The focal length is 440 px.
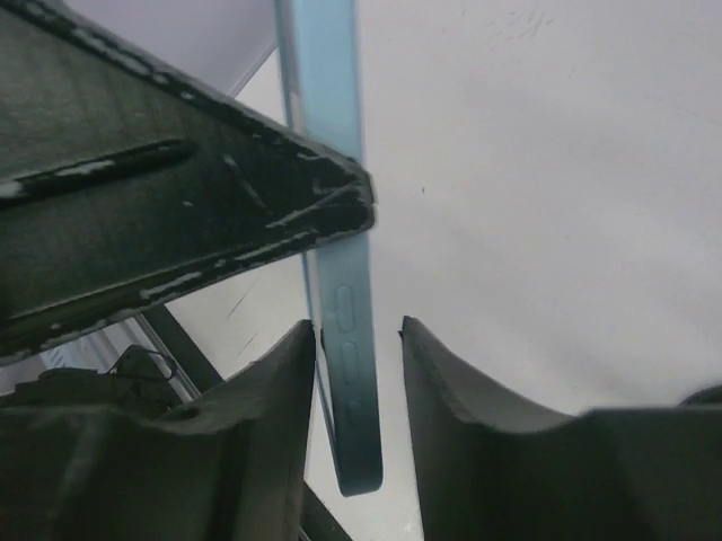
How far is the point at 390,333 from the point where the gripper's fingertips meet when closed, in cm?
24.8

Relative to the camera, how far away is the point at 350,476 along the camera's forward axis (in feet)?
0.39

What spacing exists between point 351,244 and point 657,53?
1.386ft

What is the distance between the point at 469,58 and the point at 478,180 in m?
0.14

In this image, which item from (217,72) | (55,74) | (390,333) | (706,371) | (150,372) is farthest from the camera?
(217,72)

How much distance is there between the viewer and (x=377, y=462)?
0.12 m

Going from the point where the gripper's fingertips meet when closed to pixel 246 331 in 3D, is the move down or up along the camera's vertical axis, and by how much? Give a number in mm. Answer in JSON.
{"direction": "down", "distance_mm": 39}

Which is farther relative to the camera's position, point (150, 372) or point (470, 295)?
point (150, 372)

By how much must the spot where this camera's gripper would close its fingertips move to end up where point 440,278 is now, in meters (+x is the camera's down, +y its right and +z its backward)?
(-0.015, 0.071, -0.241)

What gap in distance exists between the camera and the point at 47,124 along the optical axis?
6.8 cm

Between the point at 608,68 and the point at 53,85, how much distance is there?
1.462ft

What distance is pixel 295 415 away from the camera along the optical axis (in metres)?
0.10

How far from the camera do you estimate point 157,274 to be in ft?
0.26

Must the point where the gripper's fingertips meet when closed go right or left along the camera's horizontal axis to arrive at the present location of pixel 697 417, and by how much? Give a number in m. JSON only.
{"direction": "right", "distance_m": 0.027}

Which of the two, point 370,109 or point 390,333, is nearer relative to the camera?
point 390,333

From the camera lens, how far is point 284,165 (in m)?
0.08

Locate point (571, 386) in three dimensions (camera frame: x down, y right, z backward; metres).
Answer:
(0.083, 0.158, -0.330)

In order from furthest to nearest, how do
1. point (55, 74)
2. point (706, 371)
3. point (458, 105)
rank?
1. point (458, 105)
2. point (706, 371)
3. point (55, 74)

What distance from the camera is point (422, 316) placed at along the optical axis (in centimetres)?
38.7

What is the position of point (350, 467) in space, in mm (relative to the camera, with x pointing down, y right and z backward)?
(52, -3, -120)

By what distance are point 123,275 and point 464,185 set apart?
14.45 inches

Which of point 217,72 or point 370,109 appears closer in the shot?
point 370,109

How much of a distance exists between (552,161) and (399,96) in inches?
6.84

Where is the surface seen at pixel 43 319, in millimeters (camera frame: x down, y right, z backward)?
(7, -51, -70)

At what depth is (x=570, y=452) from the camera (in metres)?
0.04

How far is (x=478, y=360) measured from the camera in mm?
360
